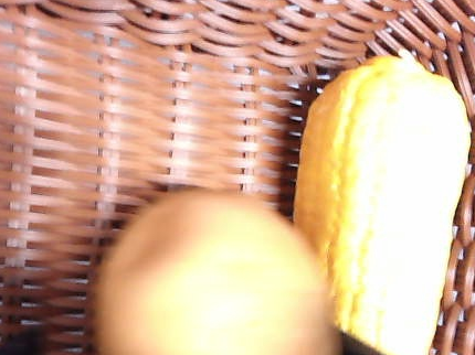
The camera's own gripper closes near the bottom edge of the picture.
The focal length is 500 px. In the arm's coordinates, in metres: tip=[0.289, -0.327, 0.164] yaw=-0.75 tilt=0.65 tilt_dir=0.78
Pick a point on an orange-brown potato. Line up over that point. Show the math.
Orange-brown potato: pixel (219, 352)
Going straight down, the gripper lands at: (182, 342)
Error right in the image ≈ 0.006 m
Error up in the image ≈ -0.005 m
Image right, in the arm's axes = (cos(yaw), sin(yaw)) = (cos(-0.75), sin(-0.75)) = (0.732, -0.682)
Image up, in the arm's axes = (-sin(yaw), cos(yaw)) = (0.682, 0.732)
Move = error right × image right + error up × image up = 0.006 × (0.732, -0.682) + (-0.005) × (0.682, 0.732) = (0.001, -0.008) m
New position = tip + move = (0.289, -0.327) + (0.001, -0.008) = (0.290, -0.335) m
Distance to move = √(0.001² + (-0.008)²) = 0.008 m
Lined up before moving (within 0.02 m)? 0.008 < 0.02, so yes
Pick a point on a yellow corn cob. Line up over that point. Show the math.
Yellow corn cob: pixel (390, 196)
Going straight down, the gripper lands at: (182, 342)
Error right in the image ≈ 0.052 m
Error up in the image ≈ 0.034 m
Image right, in the arm's axes = (cos(yaw), sin(yaw)) = (cos(-0.75), sin(-0.75)) = (0.732, -0.682)
Image up, in the arm's axes = (-sin(yaw), cos(yaw)) = (0.682, 0.732)
Move = error right × image right + error up × image up = 0.052 × (0.732, -0.682) + 0.034 × (0.682, 0.732) = (0.061, -0.011) m
New position = tip + move = (0.289, -0.327) + (0.061, -0.011) = (0.350, -0.338) m
Distance to move = √(0.061² + (-0.011)²) = 0.062 m
Lined up before moving (within 0.02 m)? 0.062 ≥ 0.02, so no
